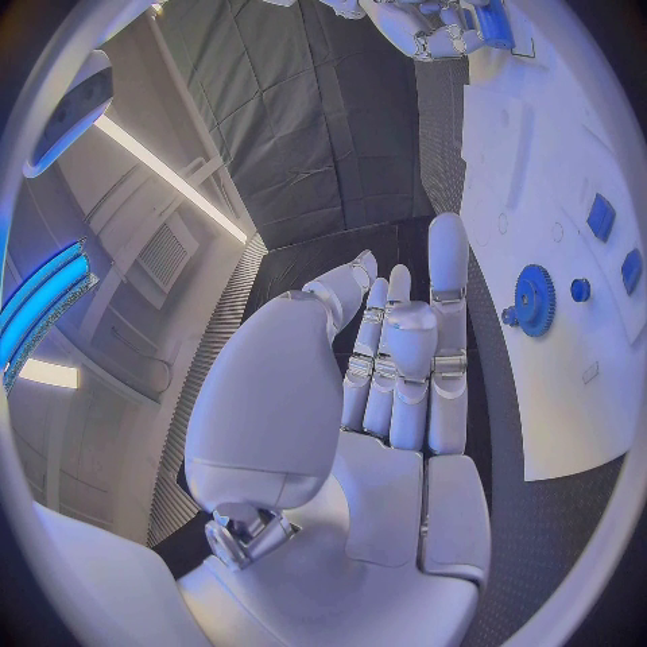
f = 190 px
[request] Tell me whether the spot at (248, 247) is closer to the camera than the spot at (345, 198).
[reply] no
[request] Tell me whether the spot at (285, 177) is closer to the camera than the spot at (182, 298).
[reply] yes
[request] Tell me whether the spot at (332, 161) is closer to the camera than the spot at (330, 119).
[reply] no
